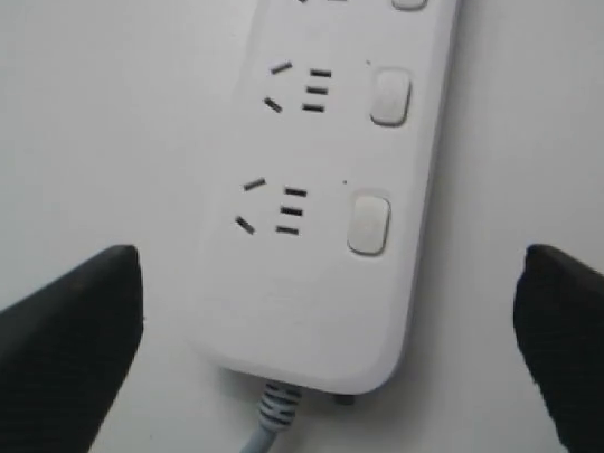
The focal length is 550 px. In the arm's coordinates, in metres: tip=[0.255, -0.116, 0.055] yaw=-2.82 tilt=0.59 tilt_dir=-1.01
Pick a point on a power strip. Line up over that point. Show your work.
Power strip: pixel (302, 290)
Going straight down, the gripper lands at: (355, 299)
Offset right in the picture ~ -0.016 m
Offset up in the picture ~ 0.003 m
Picture right, in the arm's axes = (cos(yaw), sin(yaw)) = (cos(-2.82), sin(-2.82)) = (-0.949, -0.316)
Picture up, in the arm's axes = (-sin(yaw), cos(yaw)) = (0.316, -0.949)
Move = offset right * picture right + offset up * picture up = -0.016 * (-0.949, -0.316) + 0.003 * (0.316, -0.949) = (0.016, 0.002) m
Target = tip + move = (0.255, -0.116) + (0.016, 0.002) = (0.271, -0.114) m
Length of the move = sqrt(0.016**2 + 0.002**2) = 0.016 m
Lined up to begin with (within 0.02 m)? 0.016 < 0.02, so yes
